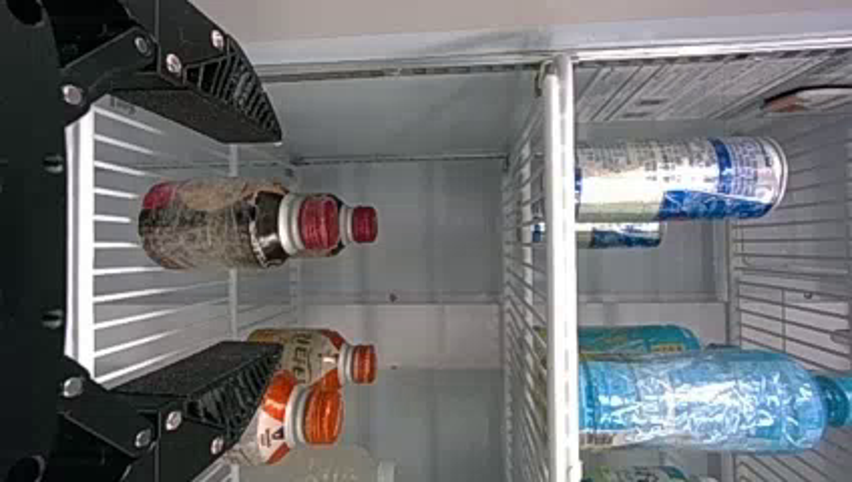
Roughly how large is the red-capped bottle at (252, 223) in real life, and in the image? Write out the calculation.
Physical size ≈ 13.2 cm
Opposite edges: (139, 223), (338, 223)
Size in the image = 338 − 139 = 199 px
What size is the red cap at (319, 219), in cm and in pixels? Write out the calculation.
Physical size ≈ 3.5 cm
Opposite edges: (319, 197), (319, 248)
Size in the image = 248 − 197 = 51 px
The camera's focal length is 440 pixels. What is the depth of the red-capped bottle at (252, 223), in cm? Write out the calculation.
Depth = focal length × physical size / size in the image = 440 × 13.2 / 199 = 29.2 cm
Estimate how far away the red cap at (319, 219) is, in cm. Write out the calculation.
Depth = focal length × physical size / size in the image = 440 × 3.5 / 51 = 30.2 cm
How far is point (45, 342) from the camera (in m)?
0.084
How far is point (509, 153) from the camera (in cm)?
53.6
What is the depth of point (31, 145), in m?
0.080
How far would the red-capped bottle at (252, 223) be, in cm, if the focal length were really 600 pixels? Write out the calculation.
Depth = focal length × physical size / size in the image = 600 × 13.2 / 199 = 39.8 cm
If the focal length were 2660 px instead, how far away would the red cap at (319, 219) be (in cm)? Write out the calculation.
Depth = focal length × physical size / size in the image = 2660 × 3.5 / 51 = 182.5 cm
